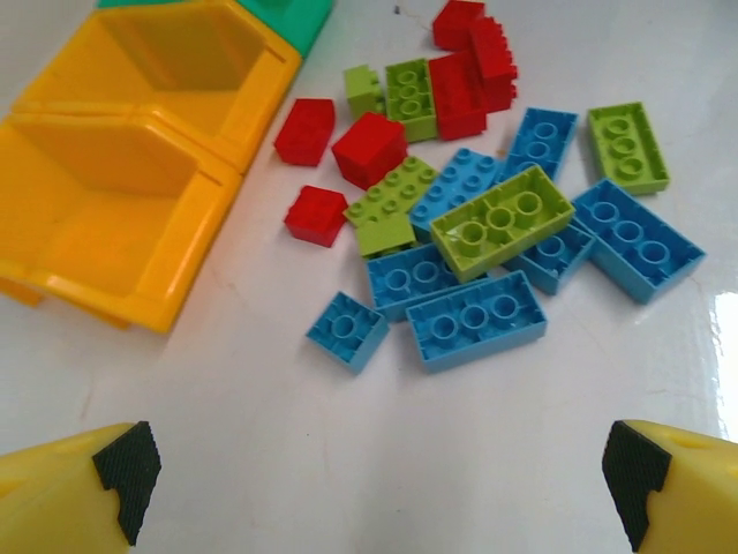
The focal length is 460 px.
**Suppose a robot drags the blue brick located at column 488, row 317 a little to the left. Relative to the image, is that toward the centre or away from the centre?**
toward the centre

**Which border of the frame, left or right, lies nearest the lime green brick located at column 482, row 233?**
right

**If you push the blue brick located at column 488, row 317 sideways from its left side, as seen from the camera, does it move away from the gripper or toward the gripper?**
away from the gripper

